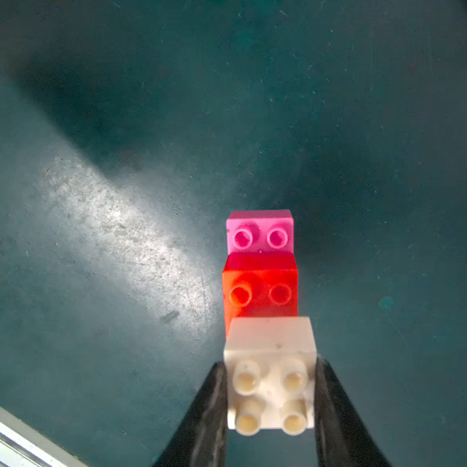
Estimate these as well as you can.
Input: Give me the width of the cream lego brick at (269, 349), please. Use cm.
Output: Maybe 2.9 cm.
Input: Ranking the pink brick at (259, 230) and the cream lego brick at (269, 349) by distance from the camera, which comes out farther?
Output: The pink brick lies farther out.
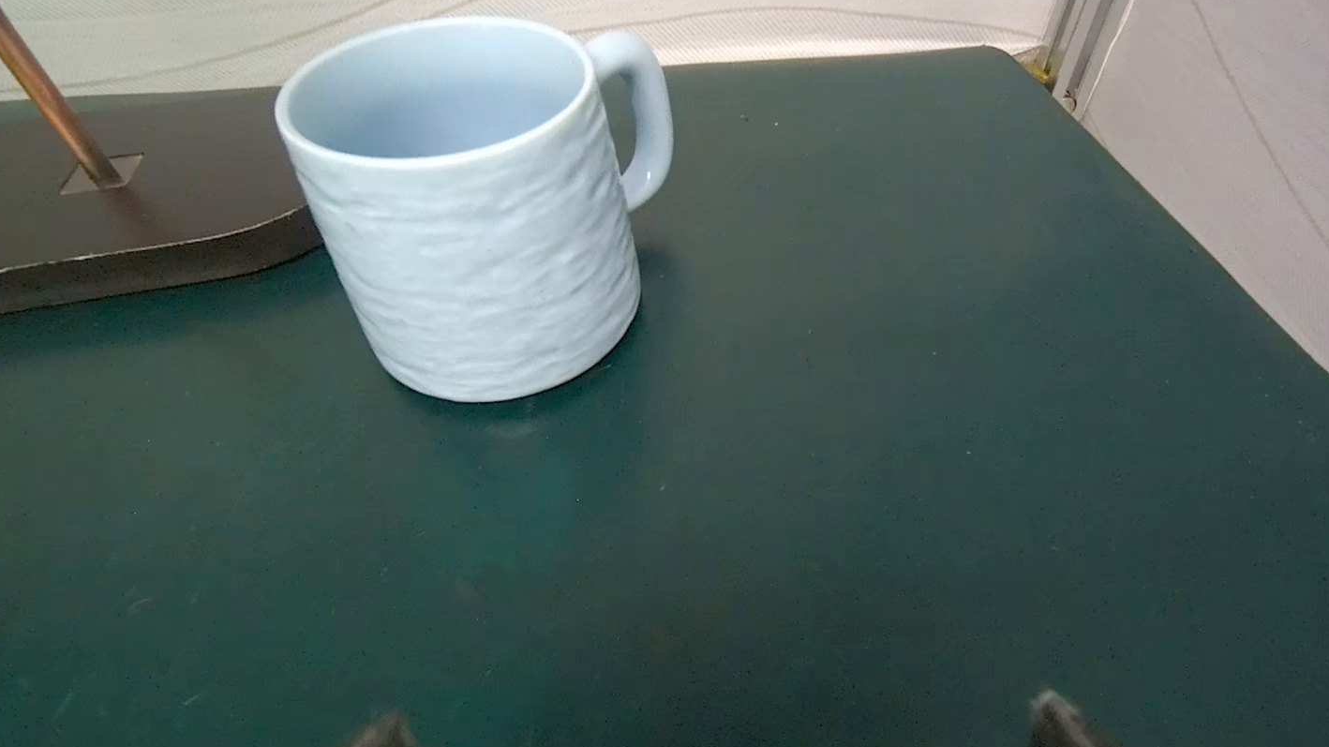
Input: Give me the width of the light blue mug, please. Use cm.
Output: Maybe 13.0 cm.
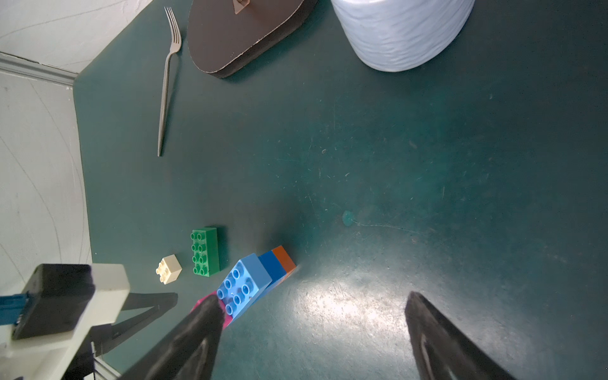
Input: Give me the width of the long green lego brick at (205, 259), please. Use cm.
Output: Maybe 3.9 cm.
